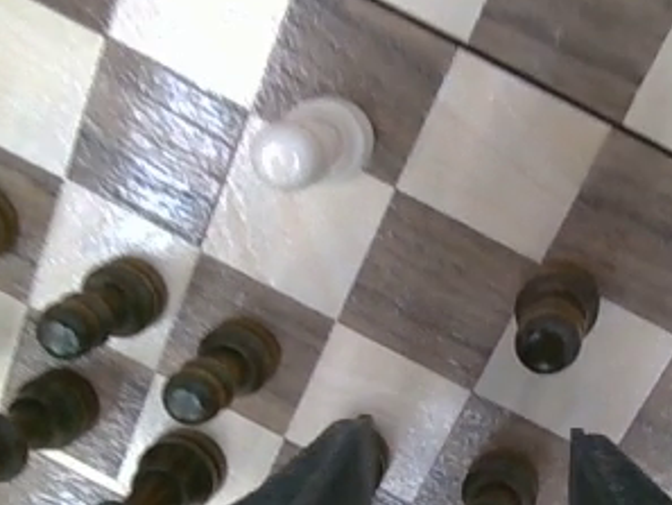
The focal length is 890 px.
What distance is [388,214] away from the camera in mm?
170

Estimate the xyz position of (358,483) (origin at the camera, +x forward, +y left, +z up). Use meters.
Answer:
(0.143, -0.004, -0.038)

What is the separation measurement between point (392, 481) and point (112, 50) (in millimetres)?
100

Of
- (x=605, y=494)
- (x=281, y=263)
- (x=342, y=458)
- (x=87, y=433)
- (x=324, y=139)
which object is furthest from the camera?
(x=87, y=433)

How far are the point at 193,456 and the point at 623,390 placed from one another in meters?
0.090

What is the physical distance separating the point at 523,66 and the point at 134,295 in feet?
0.282

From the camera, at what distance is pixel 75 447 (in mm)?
205

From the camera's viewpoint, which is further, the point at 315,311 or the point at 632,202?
the point at 315,311

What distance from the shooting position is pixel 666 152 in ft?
0.497

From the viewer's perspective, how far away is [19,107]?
0.188 meters

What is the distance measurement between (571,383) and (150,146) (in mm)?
93

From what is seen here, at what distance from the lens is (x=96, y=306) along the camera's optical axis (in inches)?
6.68

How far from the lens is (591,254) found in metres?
0.159

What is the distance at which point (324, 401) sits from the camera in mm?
183

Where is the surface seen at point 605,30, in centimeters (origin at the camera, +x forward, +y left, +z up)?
(15.0, -4.6, 3.8)

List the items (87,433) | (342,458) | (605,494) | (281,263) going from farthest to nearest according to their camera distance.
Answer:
(87,433) → (281,263) → (342,458) → (605,494)

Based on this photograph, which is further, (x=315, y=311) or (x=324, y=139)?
(x=315, y=311)

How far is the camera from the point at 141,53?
0.581ft

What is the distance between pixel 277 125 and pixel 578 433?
2.82 inches

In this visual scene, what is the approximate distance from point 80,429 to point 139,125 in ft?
0.214

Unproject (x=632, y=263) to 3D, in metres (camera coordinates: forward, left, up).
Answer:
(0.157, -0.054, -0.002)

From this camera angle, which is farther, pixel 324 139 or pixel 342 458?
pixel 324 139

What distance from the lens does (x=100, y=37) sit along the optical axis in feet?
0.587
